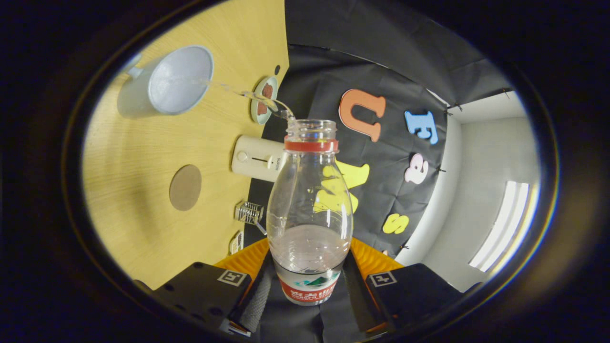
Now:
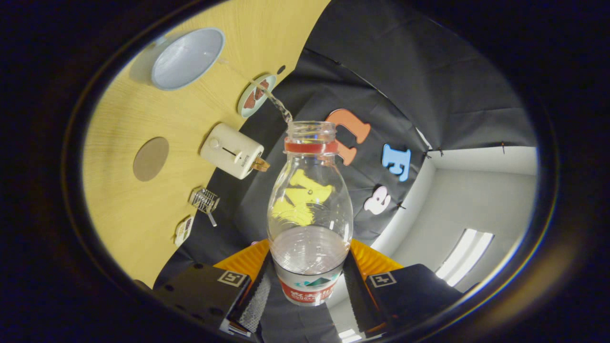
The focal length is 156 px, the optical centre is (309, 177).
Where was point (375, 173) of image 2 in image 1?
[406, 142]
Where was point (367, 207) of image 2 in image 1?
[408, 179]
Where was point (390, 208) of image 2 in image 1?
[430, 174]
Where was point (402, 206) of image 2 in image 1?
[442, 170]
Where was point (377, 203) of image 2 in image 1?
[417, 172]
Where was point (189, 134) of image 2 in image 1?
[215, 154]
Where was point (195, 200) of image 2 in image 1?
[240, 215]
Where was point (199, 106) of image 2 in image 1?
[214, 126]
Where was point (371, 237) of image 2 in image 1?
[419, 209]
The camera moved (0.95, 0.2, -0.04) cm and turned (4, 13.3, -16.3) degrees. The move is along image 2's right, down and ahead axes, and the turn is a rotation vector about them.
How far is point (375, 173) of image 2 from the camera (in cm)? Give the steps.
Match in image 1: (406, 142)
Lens distortion: too large to triangulate
Depth by eye: about 106.0 cm
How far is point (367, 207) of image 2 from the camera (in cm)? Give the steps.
Match in image 1: (408, 179)
Lens distortion: too large to triangulate
Depth by eye: about 112.3 cm
